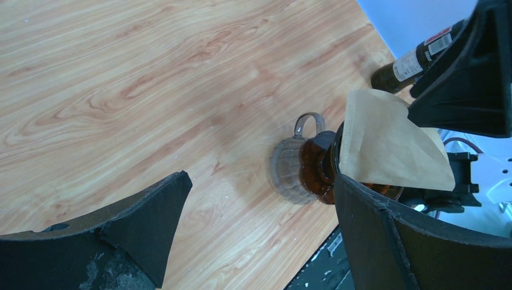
From where the camera stands, is the handle at (319, 119) or the brown paper coffee filter at (392, 152) closer?
Answer: Of the handle at (319, 119) and the brown paper coffee filter at (392, 152), the one in front from the camera's view is the brown paper coffee filter.
Would the brown paper coffee filter at (392, 152) make it through a 63 millimetres-wide passage?
Answer: no
Tell me how far it is between the handle at (319, 119) and the brown paper coffee filter at (392, 152). (Unit: millimeters)
Answer: The estimated distance from the brown paper coffee filter at (392, 152) to the handle at (319, 119) is 134 millimetres.
